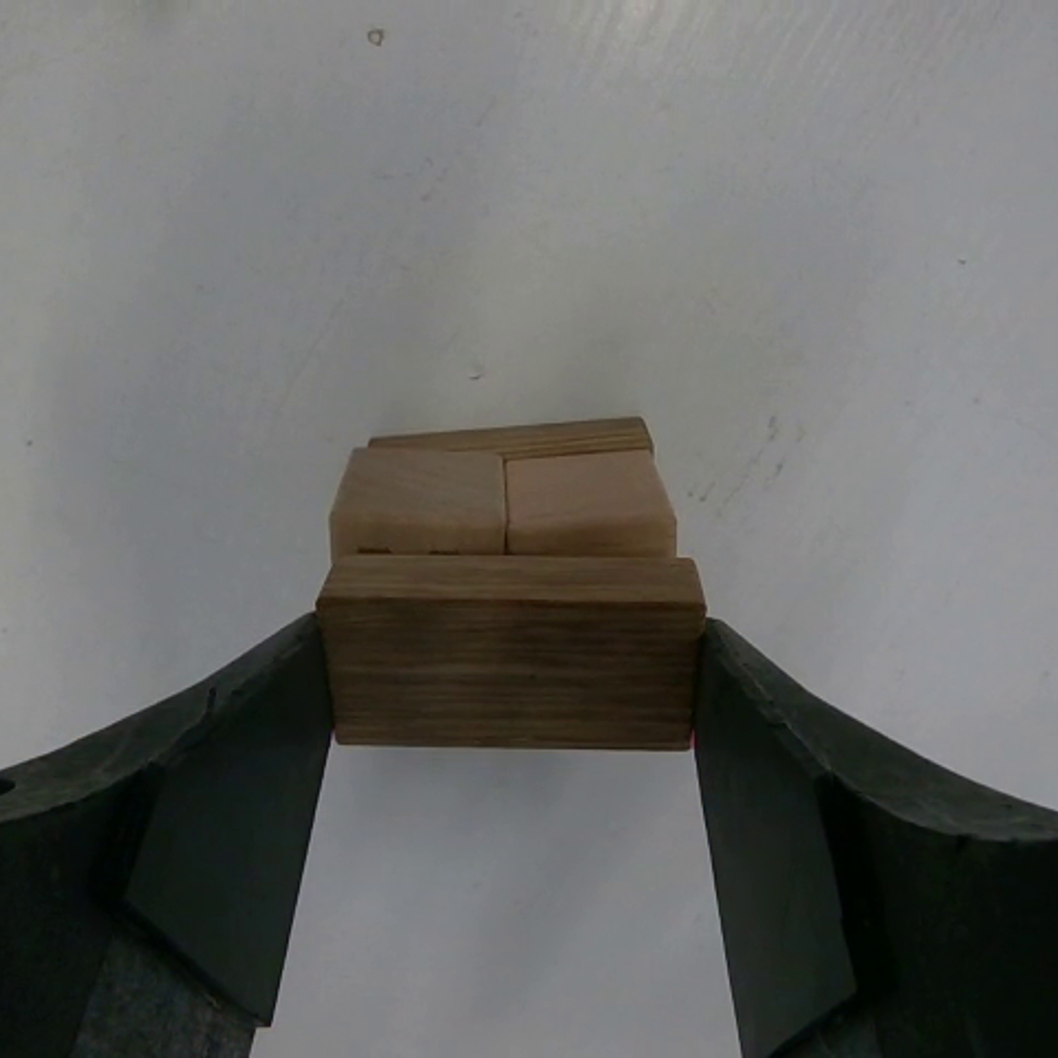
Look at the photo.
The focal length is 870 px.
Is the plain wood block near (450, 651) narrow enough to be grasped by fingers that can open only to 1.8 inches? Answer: Yes
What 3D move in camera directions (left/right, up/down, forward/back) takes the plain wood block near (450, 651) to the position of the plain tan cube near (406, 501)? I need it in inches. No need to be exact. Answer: 0 inches to the left; 1 inch up; 1 inch forward
